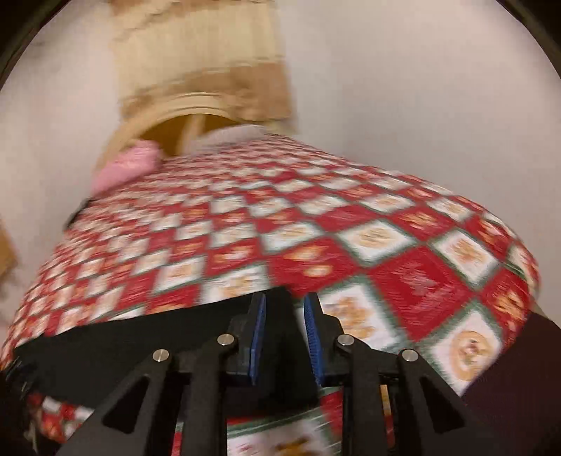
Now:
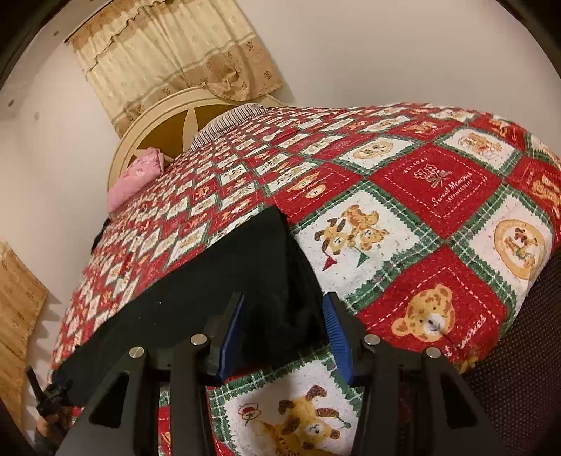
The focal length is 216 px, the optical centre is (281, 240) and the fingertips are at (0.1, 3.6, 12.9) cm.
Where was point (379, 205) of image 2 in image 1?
[370, 303]
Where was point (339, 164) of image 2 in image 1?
[340, 244]
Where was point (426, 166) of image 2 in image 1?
[415, 270]
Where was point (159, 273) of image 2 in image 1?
[148, 297]
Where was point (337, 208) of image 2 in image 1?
[334, 296]
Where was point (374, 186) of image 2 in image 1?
[369, 282]
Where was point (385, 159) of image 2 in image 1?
[381, 254]
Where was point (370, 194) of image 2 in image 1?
[364, 290]
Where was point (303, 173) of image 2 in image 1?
[304, 240]
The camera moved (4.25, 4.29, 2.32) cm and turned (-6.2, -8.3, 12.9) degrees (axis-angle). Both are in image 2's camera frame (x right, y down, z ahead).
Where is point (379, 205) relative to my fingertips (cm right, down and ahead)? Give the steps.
Match in image 1: (370, 303)
Lens distortion: too large to triangulate
Depth by eye ~ 14.9 cm
Right of the camera ~ 7.4 cm
Down from the camera ~ -2.7 cm
From the fingertips = (right, down, depth) - fingertips = (7.4, -2.7, 14.9) - (0.1, 3.6, 12.9) = (7.3, -6.3, 2.0) cm
Between the fingers? no
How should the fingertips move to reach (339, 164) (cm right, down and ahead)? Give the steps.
Match in image 1: (340, 244)
Lens distortion: too large to triangulate
Depth by eye ~ 22.8 cm
Right of the camera ~ 6.6 cm
Down from the camera ~ -8.7 cm
From the fingertips = (right, down, depth) - fingertips = (6.6, -8.7, 22.8) - (0.1, 3.6, 12.9) = (6.5, -12.3, 9.9) cm
Between the fingers? no
